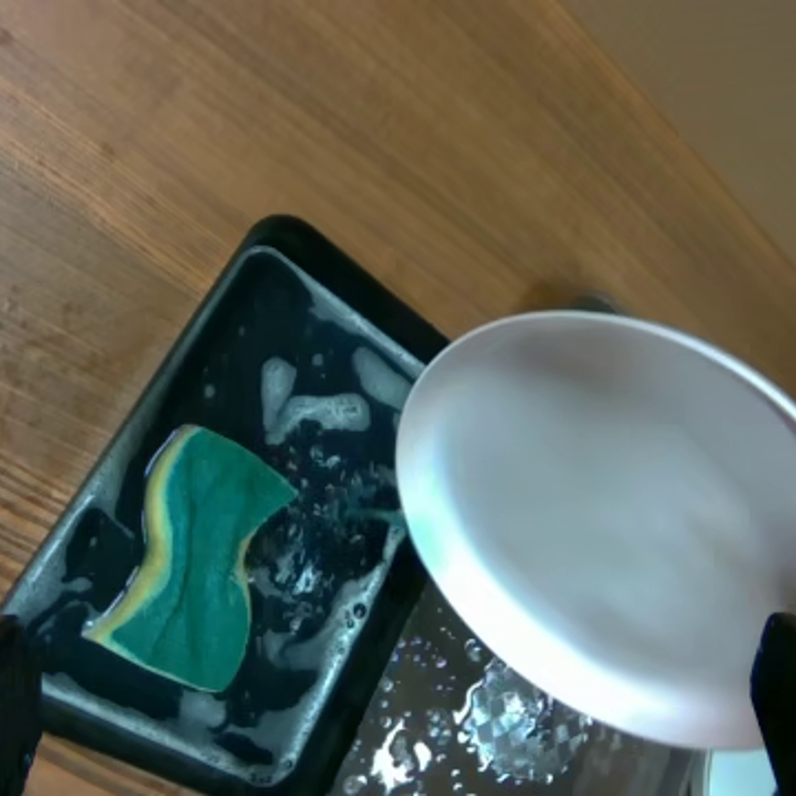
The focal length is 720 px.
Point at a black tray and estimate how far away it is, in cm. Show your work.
Pixel: (250, 739)
Opposite edges: (116, 436), (401, 627)
Apparent span = √((401 − 116)² + (627 − 436)²) = 343 px
Real span ≈ 19.4 cm
Depth = focal length × real span / apparent span = 720 × 19.4 / 343 = 40.7 cm
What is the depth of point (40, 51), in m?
0.363
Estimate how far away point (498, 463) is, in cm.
28.4
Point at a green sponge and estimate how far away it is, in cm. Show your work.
Pixel: (177, 620)
Opposite edges: (152, 671), (243, 450)
Apparent span = √((243 − 152)² + (671 − 450)²) = 239 px
Real span ≈ 11.9 cm
Depth = focal length × real span / apparent span = 720 × 11.9 / 239 = 35.8 cm
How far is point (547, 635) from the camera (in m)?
0.298
